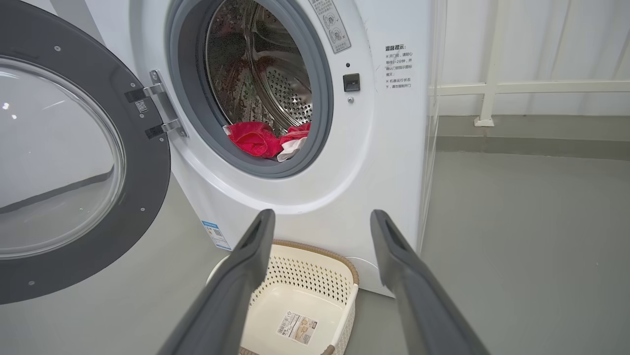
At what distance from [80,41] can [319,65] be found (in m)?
0.407

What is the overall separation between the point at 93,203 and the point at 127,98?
0.686ft

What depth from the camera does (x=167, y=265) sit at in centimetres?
81.3

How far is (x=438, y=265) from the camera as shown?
61.6cm

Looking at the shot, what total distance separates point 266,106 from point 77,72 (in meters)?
0.501

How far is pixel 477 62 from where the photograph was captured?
98.7cm

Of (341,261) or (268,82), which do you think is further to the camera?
(268,82)

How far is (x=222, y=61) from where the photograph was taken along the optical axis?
2.171 feet

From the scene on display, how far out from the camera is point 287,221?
1.777 feet

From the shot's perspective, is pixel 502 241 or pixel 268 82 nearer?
pixel 502 241

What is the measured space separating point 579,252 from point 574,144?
55.4 cm

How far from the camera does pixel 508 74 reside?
3.165 feet

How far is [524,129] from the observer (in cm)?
97.0

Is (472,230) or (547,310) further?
(472,230)

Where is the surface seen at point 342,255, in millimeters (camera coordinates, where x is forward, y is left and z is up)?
(530, -62, -125)

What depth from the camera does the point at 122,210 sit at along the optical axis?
0.471m

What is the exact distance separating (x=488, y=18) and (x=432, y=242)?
3.002 ft

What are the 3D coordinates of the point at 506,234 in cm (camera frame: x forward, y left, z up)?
(65.2, -53.0, -10.1)

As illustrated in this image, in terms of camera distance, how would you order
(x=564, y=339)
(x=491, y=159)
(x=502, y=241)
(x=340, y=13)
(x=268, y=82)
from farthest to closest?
(x=491, y=159) > (x=268, y=82) > (x=502, y=241) > (x=564, y=339) > (x=340, y=13)

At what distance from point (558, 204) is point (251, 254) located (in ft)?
3.220

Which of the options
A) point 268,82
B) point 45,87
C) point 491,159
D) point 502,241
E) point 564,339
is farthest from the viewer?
point 491,159

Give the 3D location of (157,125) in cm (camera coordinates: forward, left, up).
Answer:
(50.5, 33.1, 15.3)

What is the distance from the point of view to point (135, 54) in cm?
45.1
